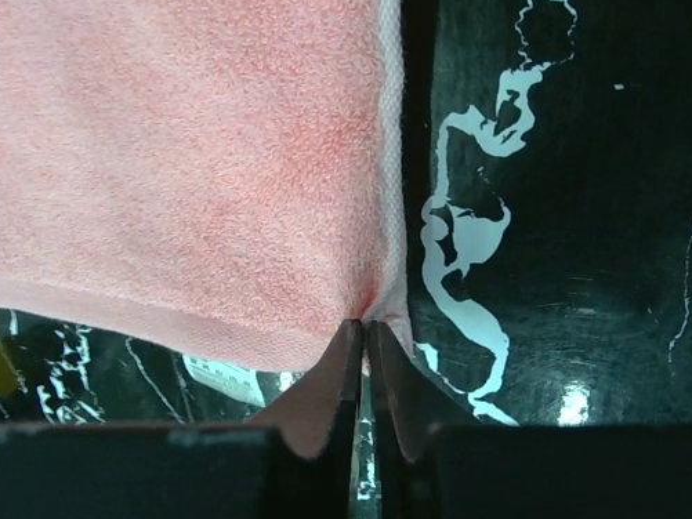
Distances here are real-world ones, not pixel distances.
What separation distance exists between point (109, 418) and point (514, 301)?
0.713 ft

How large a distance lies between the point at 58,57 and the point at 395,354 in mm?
134

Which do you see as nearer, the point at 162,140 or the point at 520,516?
the point at 520,516

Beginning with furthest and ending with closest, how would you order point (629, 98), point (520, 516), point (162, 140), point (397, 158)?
point (162, 140)
point (397, 158)
point (629, 98)
point (520, 516)

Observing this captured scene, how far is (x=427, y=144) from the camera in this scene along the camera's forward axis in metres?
0.13

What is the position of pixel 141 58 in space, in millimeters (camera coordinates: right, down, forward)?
(-57, -56, 152)

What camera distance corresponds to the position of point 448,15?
118mm

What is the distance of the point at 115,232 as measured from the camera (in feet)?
0.62

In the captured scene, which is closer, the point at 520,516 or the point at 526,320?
the point at 520,516

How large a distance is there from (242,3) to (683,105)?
0.10 metres

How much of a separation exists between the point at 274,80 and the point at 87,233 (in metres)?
0.10

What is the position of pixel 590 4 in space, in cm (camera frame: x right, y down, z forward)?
(4.9, -5.1, 10.6)

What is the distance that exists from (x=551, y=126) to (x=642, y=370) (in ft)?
0.23

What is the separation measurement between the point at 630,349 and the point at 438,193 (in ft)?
0.21

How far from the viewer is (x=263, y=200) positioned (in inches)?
6.17

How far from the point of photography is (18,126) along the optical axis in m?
0.18

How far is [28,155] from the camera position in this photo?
189mm

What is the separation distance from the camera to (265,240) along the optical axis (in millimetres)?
162

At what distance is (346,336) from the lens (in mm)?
137

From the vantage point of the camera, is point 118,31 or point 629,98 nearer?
point 629,98

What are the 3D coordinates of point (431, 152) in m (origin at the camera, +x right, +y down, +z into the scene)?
(0.021, -0.027, 0.135)

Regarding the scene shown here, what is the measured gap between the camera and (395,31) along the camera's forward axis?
0.398 feet

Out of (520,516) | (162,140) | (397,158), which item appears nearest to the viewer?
(520,516)
